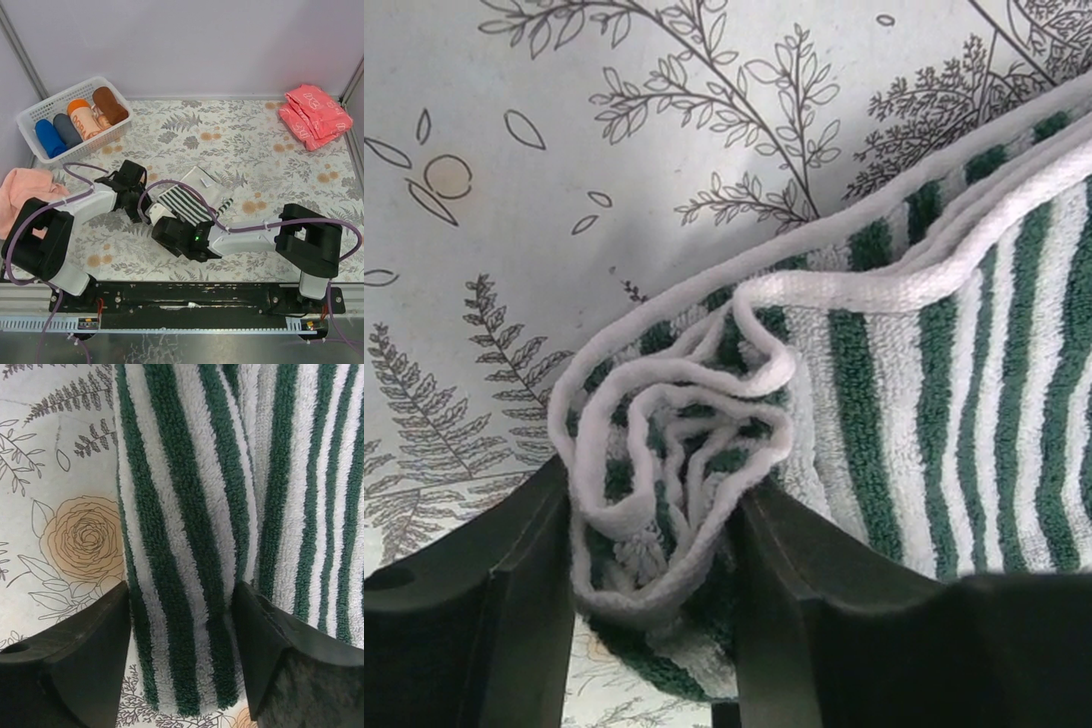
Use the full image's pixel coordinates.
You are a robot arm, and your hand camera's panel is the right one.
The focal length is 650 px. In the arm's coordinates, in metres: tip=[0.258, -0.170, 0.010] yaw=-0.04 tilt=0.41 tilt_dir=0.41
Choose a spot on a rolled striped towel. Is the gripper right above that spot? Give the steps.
Rolled striped towel: pixel (989, 349)
Where the gripper would land: (652, 455)
Gap right in the image ≈ 0.077 m
Gap up in the image ≈ 0.020 m
Image right, in the arm's axes = (cos(yaw), sin(yaw)) = (cos(-0.04), sin(-0.04)) = (0.999, -0.040)
Image up, in the arm's axes = (-sin(yaw), cos(yaw)) = (0.040, 0.999)
Move = gap right · image right + gap up · image up = 0.077 · (0.999, -0.040) + 0.020 · (0.040, 0.999) = (0.078, 0.017) m
Target = tip + move = (0.258, -0.170) + (0.078, 0.017) = (0.336, -0.153) m
Distance to move = √(0.078² + 0.017²) = 0.080 m
Lined up (within 0.02 m)? 0.080 ≥ 0.02, so no
